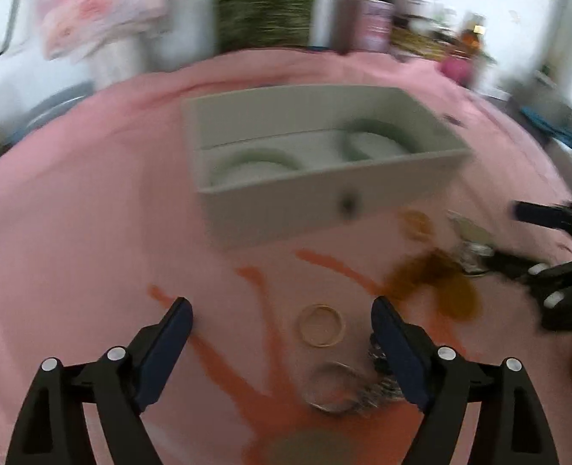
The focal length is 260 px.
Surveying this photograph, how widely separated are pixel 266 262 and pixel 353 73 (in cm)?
29.7

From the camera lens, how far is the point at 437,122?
0.17 meters

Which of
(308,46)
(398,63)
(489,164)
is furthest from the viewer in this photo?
(398,63)

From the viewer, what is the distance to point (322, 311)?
12.8 cm

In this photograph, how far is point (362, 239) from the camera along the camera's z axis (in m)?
0.15

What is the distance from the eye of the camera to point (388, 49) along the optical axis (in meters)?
0.30

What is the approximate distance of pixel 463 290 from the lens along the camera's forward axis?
13.6 cm

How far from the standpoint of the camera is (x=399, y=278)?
0.463 ft

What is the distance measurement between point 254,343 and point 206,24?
0.36m

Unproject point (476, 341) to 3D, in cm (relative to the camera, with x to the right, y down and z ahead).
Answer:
(11.6, 6.6, 11.8)

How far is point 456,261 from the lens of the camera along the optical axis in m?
0.14

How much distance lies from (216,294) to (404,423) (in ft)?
0.39

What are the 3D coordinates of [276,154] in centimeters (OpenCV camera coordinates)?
(-0.7, -5.8, 18.7)

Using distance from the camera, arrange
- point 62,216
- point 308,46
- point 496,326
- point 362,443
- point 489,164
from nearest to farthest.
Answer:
point 362,443, point 496,326, point 62,216, point 489,164, point 308,46

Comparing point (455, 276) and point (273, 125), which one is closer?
point (455, 276)

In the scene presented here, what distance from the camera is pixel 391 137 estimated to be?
21.8 centimetres

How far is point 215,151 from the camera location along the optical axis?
187 mm

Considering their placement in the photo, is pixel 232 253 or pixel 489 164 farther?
pixel 489 164

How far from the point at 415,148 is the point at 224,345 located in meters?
0.21

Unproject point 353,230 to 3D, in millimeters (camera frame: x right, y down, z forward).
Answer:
(42, -1, 158)

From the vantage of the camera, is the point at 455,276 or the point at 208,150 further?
the point at 208,150

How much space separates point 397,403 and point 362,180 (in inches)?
4.61

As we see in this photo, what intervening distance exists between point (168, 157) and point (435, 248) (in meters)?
0.20
